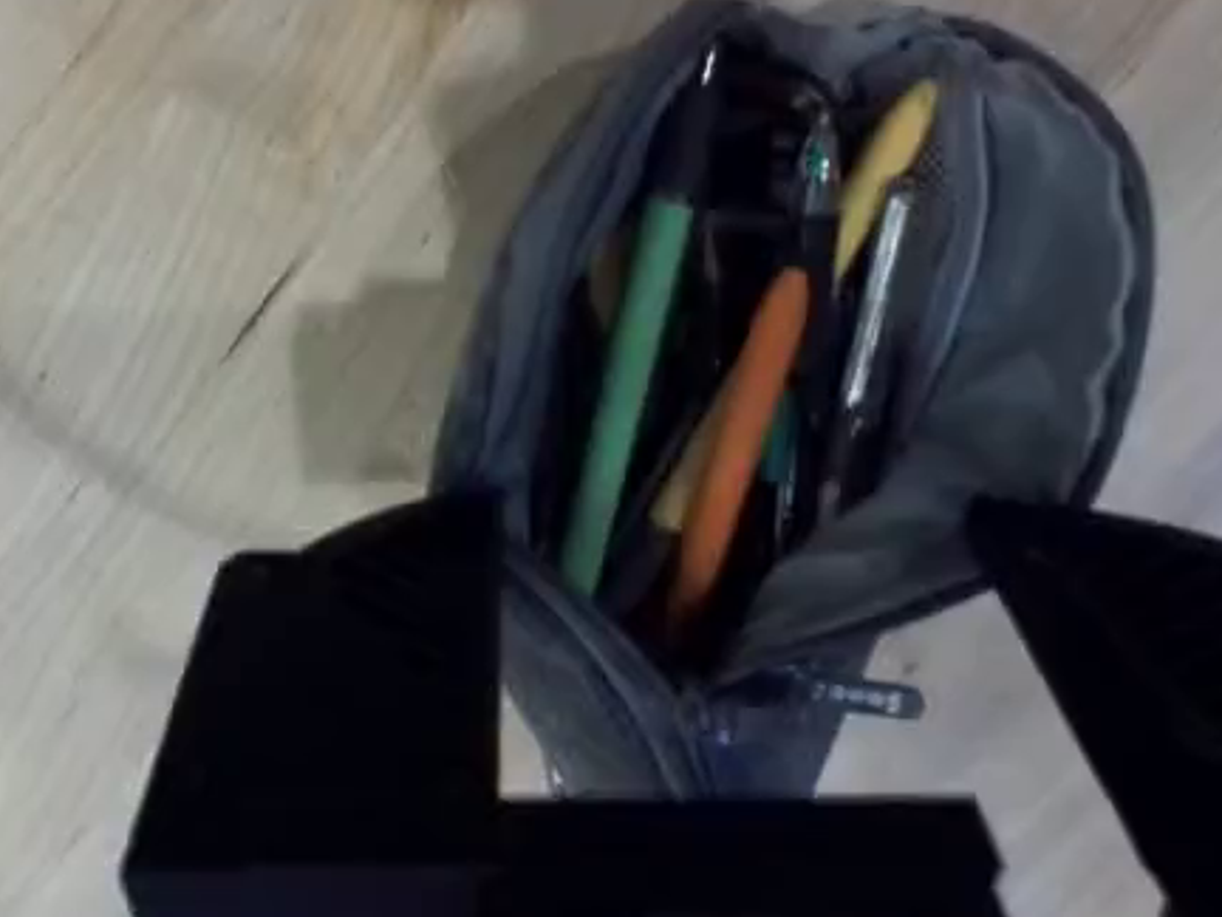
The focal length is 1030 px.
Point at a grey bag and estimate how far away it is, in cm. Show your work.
Position in the image: (1031, 239)
Endpoints: (547, 173), (977, 587)
Apparent size = sqrt((977 - 547)^2 + (587 - 173)^2) = 597 px
Actual size ≈ 12.5 cm
Distance from the camera = focal length * actual size / apparent size = 1030 * 12.5 / 597 = 21.6 cm
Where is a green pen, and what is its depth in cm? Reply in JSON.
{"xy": [666, 225], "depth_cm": 22.0}
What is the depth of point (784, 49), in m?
0.215
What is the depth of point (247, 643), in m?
0.139
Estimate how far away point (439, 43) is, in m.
0.243
